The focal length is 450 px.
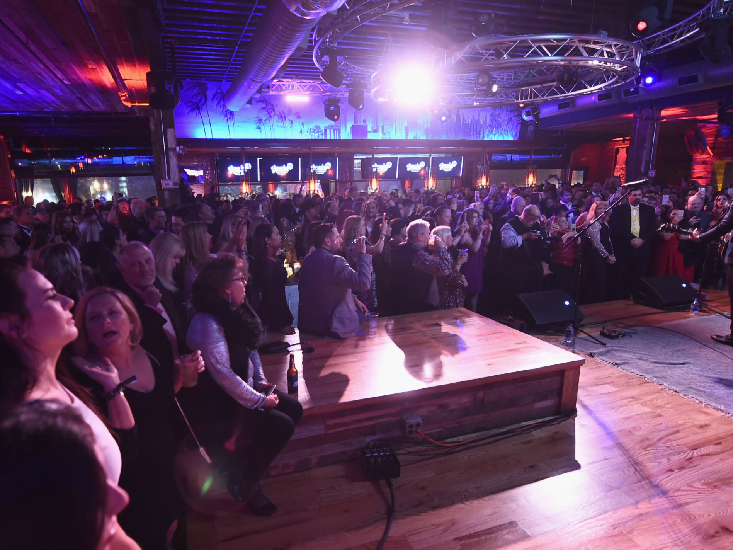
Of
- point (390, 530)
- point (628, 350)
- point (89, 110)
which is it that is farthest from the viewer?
point (89, 110)

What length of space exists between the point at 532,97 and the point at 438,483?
13599mm

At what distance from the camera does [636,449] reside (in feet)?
9.16

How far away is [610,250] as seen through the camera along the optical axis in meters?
5.85

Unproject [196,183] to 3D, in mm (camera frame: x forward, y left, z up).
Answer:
(13030, 4813, 2598)

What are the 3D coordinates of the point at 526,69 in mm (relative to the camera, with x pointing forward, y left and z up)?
(9962, -3565, 4566)

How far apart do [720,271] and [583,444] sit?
5.34m

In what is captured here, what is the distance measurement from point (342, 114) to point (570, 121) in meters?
7.14

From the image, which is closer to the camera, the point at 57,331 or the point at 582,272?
the point at 57,331

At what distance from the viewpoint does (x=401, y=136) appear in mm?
14859

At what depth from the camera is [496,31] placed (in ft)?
25.3

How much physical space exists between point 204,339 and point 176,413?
0.36 meters

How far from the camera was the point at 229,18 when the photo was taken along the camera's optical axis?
698 centimetres

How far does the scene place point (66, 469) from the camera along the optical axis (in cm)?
59

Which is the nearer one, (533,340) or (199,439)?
(199,439)

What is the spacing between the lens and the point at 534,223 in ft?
17.4

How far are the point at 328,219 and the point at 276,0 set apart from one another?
8.93 ft

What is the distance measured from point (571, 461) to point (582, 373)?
4.33ft

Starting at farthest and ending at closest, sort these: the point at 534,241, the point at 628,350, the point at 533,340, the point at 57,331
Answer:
the point at 534,241 → the point at 628,350 → the point at 533,340 → the point at 57,331

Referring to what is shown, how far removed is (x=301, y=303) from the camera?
145 inches

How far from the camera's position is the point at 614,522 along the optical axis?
2212 mm

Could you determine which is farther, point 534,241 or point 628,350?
point 534,241

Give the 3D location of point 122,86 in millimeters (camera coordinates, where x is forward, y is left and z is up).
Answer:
(8635, 4553, 3515)
